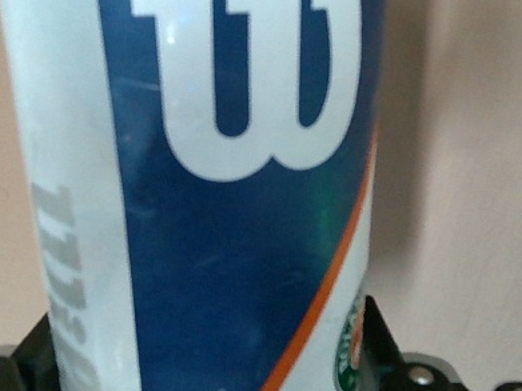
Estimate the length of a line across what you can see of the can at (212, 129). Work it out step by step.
Physical span ~ 6.2 cm
Edge pixels: (19, 129), (374, 129)
Apparent span = 374 - 19 = 355 px
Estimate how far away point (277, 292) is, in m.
0.090
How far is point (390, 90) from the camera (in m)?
0.177
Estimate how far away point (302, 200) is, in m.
0.086
